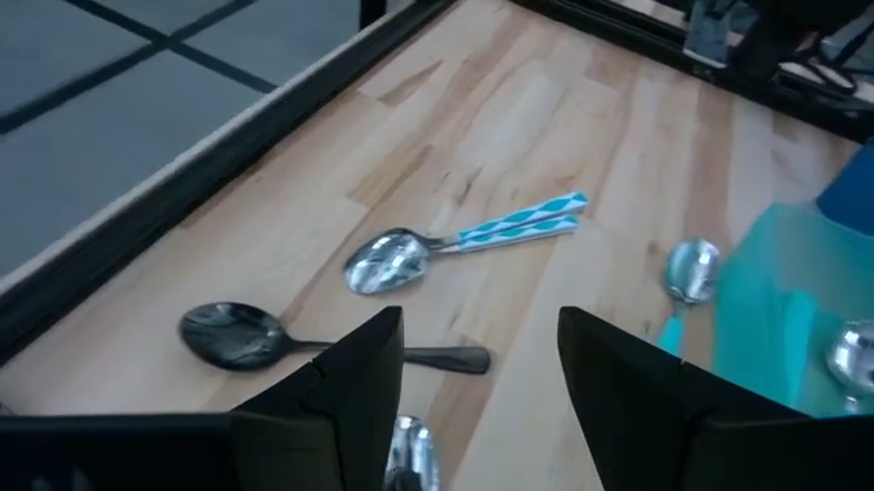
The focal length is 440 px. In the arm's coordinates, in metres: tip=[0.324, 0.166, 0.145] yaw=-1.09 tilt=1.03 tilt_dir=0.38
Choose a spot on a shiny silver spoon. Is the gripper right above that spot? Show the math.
Shiny silver spoon: pixel (851, 349)
Where the gripper would land: (416, 460)
Offset right in the picture: about 0.297 m
Offset up in the picture: about 0.082 m
Picture right, in the arm's axes = (cos(yaw), sin(yaw)) = (cos(-1.09), sin(-1.09)) = (0.462, -0.887)
Picture up, in the arm's axes = (-sin(yaw), cos(yaw)) = (0.887, 0.462)
Move = offset right * picture right + offset up * picture up = 0.297 * (0.462, -0.887) + 0.082 * (0.887, 0.462) = (0.210, -0.226) m
Target = tip + move = (0.324, 0.166) + (0.210, -0.226) = (0.534, -0.060) m
Length of the move = sqrt(0.210^2 + (-0.226)^2) = 0.309 m
Lined up (within 0.02 m)? 0.309 >= 0.02, so no
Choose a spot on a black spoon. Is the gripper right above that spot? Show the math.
Black spoon: pixel (238, 338)
Where the gripper would land: (416, 460)
Offset right in the picture: about -0.097 m
Offset up in the picture: about 0.055 m
Picture right, in the arm's axes = (cos(yaw), sin(yaw)) = (cos(-1.09), sin(-1.09)) = (0.462, -0.887)
Picture up, in the arm's axes = (-sin(yaw), cos(yaw)) = (0.887, 0.462)
Move = offset right * picture right + offset up * picture up = -0.097 * (0.462, -0.887) + 0.055 * (0.887, 0.462) = (0.004, 0.111) m
Target = tip + move = (0.324, 0.166) + (0.004, 0.111) = (0.328, 0.277) m
Length of the move = sqrt(0.004^2 + 0.111^2) = 0.111 m
Lined up (within 0.02 m)? 0.111 >= 0.02, so no
